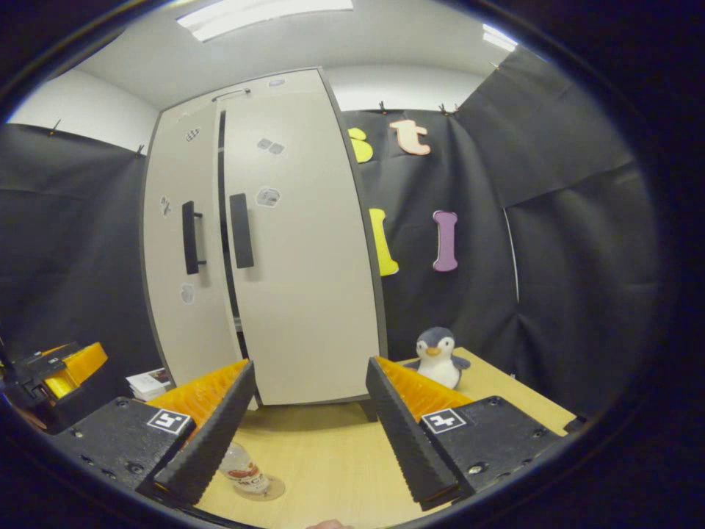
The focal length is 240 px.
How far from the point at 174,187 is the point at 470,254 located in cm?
109.7

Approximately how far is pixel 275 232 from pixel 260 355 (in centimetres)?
27.0

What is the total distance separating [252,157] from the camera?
0.403m

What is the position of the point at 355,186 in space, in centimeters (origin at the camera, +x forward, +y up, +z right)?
(43.2, 17.0, 1.0)

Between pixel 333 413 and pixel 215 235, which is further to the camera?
pixel 333 413

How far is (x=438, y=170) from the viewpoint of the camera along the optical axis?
93.6cm

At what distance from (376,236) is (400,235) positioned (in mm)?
103

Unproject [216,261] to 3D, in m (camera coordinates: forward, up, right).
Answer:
(0.381, 0.007, -0.249)

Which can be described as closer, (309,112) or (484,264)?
(309,112)

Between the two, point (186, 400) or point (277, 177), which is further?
point (277, 177)

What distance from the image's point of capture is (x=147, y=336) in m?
0.703

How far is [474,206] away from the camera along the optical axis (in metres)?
0.934

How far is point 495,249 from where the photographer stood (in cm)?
93.9

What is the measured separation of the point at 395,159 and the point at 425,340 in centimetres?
81.9

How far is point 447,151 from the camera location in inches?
36.65

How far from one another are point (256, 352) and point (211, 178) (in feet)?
1.346

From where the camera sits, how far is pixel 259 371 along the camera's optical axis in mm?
391

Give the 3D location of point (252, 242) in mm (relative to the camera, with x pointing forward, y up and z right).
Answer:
(400, 48, -180)

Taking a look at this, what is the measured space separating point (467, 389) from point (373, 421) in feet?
1.056

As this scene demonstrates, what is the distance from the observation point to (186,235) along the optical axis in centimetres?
36.8

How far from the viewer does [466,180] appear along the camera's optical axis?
926 mm

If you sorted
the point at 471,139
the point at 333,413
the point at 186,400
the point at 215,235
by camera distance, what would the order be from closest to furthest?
1. the point at 186,400
2. the point at 215,235
3. the point at 333,413
4. the point at 471,139

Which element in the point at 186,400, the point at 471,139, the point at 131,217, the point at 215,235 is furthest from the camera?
the point at 471,139
